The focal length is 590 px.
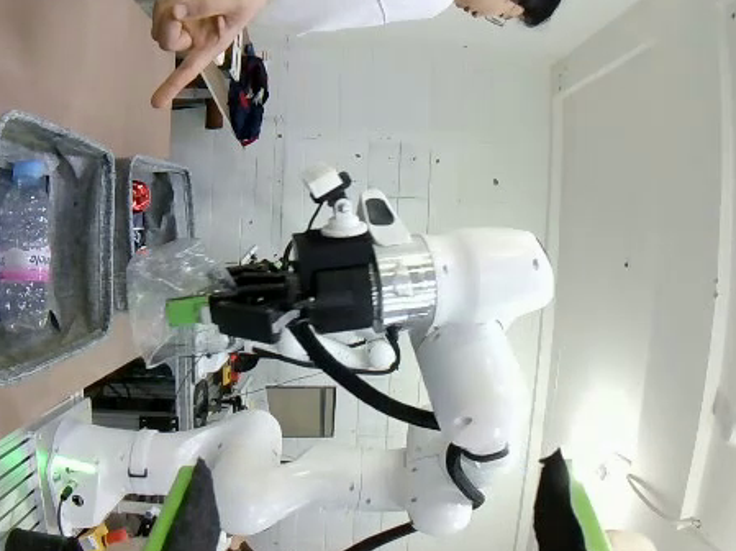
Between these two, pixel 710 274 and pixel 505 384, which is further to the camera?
pixel 710 274

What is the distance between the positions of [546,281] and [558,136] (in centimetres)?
340.1

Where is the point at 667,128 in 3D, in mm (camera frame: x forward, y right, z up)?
(2384, 1341, 673)

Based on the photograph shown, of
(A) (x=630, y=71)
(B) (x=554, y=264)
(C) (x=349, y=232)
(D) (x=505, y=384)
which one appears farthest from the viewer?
(B) (x=554, y=264)

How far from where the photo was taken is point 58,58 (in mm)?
614

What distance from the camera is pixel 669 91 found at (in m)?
2.35

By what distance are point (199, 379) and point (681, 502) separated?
1.98 metres

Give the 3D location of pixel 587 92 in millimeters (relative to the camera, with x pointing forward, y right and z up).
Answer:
(3199, 1277, 1073)

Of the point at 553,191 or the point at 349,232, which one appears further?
the point at 553,191

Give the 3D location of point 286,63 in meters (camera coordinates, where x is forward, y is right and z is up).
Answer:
(3.618, -0.510, 1.362)

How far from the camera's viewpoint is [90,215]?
646 millimetres

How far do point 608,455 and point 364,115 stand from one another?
2440mm

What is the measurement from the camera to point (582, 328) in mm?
3201

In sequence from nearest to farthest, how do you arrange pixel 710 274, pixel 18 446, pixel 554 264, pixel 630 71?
pixel 18 446 → pixel 710 274 → pixel 630 71 → pixel 554 264

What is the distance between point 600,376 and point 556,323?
65.5cm

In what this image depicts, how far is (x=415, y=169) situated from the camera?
3.68 m

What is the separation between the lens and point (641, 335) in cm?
256.5

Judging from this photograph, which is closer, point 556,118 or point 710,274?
point 710,274

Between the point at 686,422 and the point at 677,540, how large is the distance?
0.49 meters

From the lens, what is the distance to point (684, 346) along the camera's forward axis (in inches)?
87.20

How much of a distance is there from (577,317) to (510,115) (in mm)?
1345

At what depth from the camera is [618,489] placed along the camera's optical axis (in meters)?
2.57

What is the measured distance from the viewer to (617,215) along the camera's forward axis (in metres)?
2.88
